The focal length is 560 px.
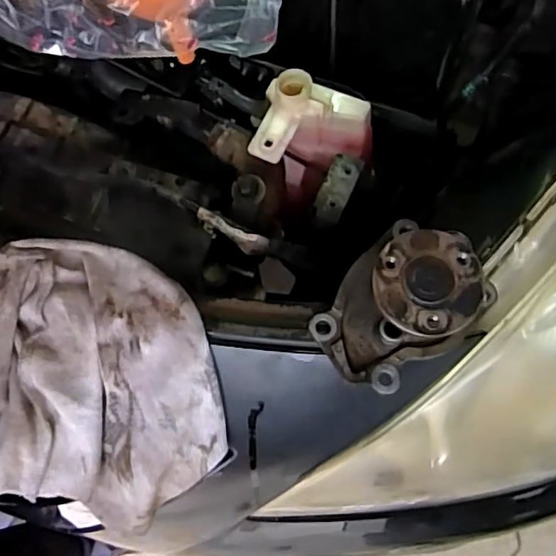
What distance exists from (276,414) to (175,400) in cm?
6.6

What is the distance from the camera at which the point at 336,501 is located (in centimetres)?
48.3

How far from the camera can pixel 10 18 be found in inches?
14.27

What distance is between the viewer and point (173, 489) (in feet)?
1.248

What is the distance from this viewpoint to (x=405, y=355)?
329 mm

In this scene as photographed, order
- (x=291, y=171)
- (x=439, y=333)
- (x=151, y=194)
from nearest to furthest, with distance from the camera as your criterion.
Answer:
(x=439, y=333), (x=151, y=194), (x=291, y=171)

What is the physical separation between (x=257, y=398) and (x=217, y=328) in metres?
0.052

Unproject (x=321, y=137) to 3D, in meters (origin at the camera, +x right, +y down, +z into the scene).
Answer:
(0.040, -0.129, 0.516)

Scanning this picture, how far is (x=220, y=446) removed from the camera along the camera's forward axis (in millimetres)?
367

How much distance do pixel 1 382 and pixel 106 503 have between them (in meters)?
0.113

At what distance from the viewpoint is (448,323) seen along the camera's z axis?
28.9 cm

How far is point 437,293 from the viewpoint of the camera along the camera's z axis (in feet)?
0.949

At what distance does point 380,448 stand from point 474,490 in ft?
0.271

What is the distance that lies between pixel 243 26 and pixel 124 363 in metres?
0.229

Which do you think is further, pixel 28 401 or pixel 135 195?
pixel 135 195

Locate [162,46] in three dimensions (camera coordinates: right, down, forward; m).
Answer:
(-0.074, -0.149, 0.362)

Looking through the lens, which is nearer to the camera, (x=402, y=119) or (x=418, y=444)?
(x=418, y=444)

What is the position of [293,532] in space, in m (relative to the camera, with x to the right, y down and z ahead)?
(0.015, 0.248, 0.548)

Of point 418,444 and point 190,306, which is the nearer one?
point 190,306

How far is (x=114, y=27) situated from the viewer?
35.1 cm

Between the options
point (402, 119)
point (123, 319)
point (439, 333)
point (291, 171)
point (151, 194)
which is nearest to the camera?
point (439, 333)

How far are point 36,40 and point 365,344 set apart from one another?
0.942ft

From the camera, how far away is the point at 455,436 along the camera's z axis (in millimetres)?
461
